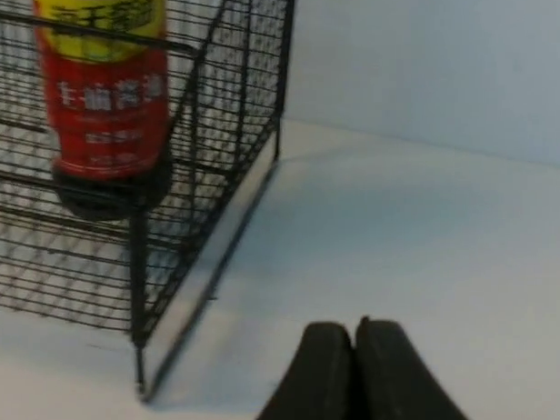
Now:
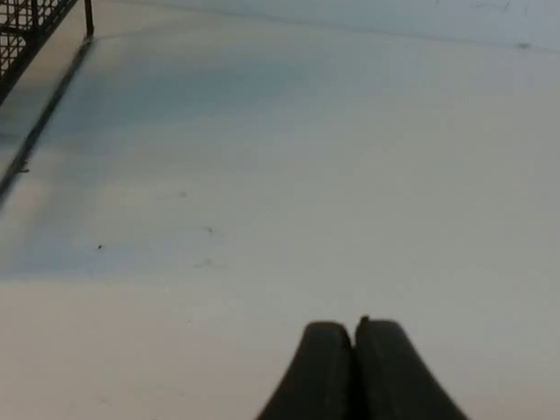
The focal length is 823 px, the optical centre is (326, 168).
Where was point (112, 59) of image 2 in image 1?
[294, 184]
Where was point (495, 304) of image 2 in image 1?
out of view
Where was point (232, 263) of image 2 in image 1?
hidden
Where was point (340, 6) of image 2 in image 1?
[507, 142]
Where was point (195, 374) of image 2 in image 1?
out of view
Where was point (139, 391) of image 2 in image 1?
out of view
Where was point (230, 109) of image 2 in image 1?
[396, 247]
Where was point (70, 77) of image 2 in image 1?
[257, 202]
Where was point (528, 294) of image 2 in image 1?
out of view
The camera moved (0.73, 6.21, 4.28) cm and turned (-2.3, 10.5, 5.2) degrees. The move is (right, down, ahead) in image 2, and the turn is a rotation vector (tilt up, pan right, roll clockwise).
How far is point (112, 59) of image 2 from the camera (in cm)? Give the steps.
Same point in image 1: (294, 184)
Lens distortion: small
Corrected for the turn = (294, 184) rotated by (2.3, -10.5, -5.2) degrees = (140, 161)
Shift in y = 161 − 59 = 102 px
Pixels from centre = 161 − 168 = -7 px
Depth = (focal length × move down − pixels from centre × move ahead) / shift = (823 × 6.21 − (-7) × 4.28) / 102 = (5110.83 − (-29.96)) / 102 = 5140.79 / 102 = 50.4 cm
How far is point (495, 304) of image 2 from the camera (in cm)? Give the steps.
Same point in image 1: out of view, so can't triangulate
Depth by eye ≈ 35.2 cm
